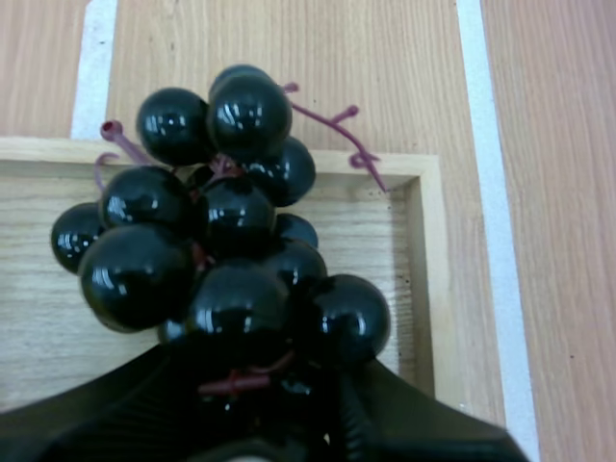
tray in frame	yes
pixel of the table	(290, 39)
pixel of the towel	can't see any towel
